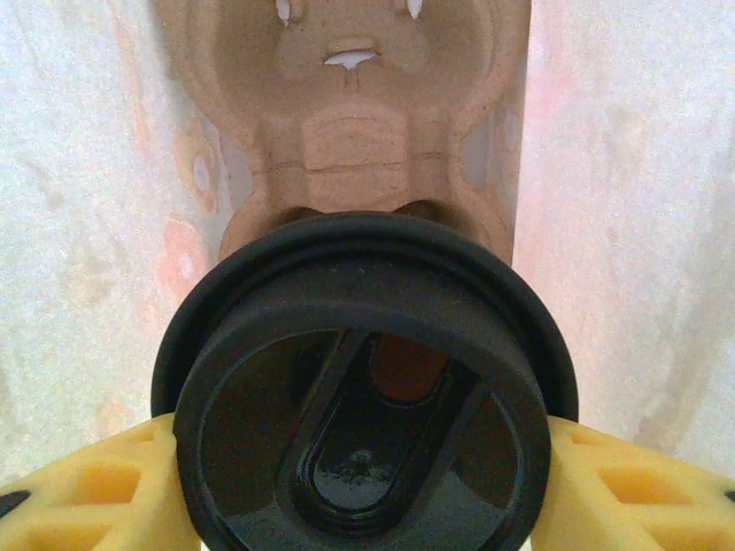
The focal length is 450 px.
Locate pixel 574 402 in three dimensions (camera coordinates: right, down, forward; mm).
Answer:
(40, 26, 88)

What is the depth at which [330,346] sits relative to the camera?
7.2 centimetres

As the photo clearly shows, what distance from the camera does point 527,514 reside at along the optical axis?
5.8 cm

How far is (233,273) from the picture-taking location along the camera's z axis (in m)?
0.081

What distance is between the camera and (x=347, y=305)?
6.6cm

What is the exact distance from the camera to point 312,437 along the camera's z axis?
0.252 ft

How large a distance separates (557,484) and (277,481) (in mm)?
47

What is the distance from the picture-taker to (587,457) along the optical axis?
0.237 feet

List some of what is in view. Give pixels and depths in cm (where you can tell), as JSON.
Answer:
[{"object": "takeout coffee", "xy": [365, 389], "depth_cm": 7.6}, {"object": "pulp carrier", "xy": [343, 139]}]

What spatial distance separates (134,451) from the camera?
7.2cm

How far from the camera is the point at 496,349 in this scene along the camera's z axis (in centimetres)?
6.8

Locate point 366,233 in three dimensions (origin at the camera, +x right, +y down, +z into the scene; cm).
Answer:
(-0.1, -0.7, 8.1)

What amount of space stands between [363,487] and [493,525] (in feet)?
0.080

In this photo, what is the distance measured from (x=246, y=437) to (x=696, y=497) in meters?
0.067
